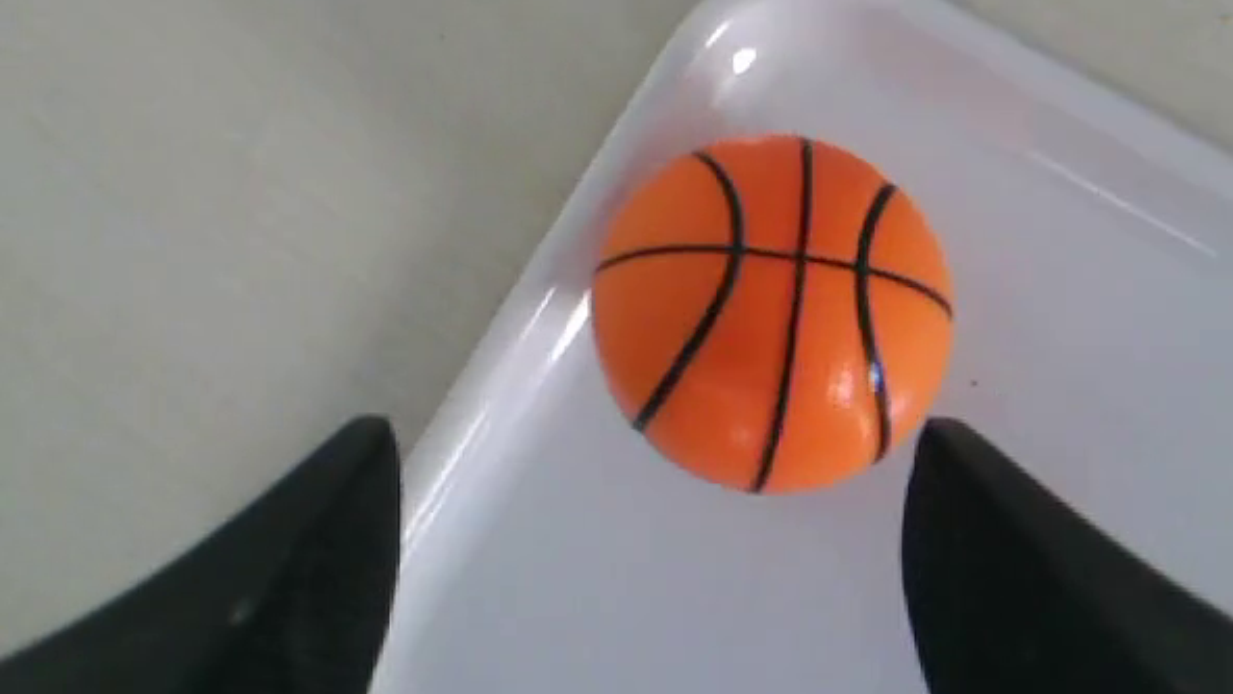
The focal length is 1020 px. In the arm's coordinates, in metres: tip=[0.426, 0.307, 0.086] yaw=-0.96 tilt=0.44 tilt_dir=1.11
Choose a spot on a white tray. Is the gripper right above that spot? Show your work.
White tray: pixel (1125, 453)
Going straight down, the gripper lands at: (700, 444)
Error right in the image: about 0.069 m
Error up in the image: about -0.007 m
Image right, in the arm's axes = (cos(yaw), sin(yaw)) = (cos(-0.96), sin(-0.96)) = (0.574, -0.819)
Image up, in the arm's axes = (-sin(yaw), cos(yaw)) = (0.819, 0.574)
Move = error right * image right + error up * image up = 0.069 * (0.574, -0.819) + (-0.007) * (0.819, 0.574) = (0.034, -0.061) m
Target = tip + move = (0.426, 0.307) + (0.034, -0.061) = (0.460, 0.246) m
Length of the move = sqrt(0.034^2 + (-0.061)^2) = 0.070 m
Lined up (within 0.02 m)? 0.070 >= 0.02, so no
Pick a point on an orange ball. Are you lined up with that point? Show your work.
Orange ball: pixel (771, 309)
Going straight down, the gripper lands at: (700, 444)
Error right in the image: about 0.010 m
Error up in the image: about 0.020 m
Image right, in the arm's axes = (cos(yaw), sin(yaw)) = (cos(-0.96), sin(-0.96)) = (0.574, -0.819)
Image up, in the arm's axes = (-sin(yaw), cos(yaw)) = (0.819, 0.574)
Move = error right * image right + error up * image up = 0.010 * (0.574, -0.819) + 0.020 * (0.819, 0.574) = (0.022, 0.003) m
Target = tip + move = (0.426, 0.307) + (0.022, 0.003) = (0.448, 0.310) m
Length of the move = sqrt(0.022^2 + 0.003^2) = 0.022 m
Lined up (within 0.02 m)? 0.022 >= 0.02, so no
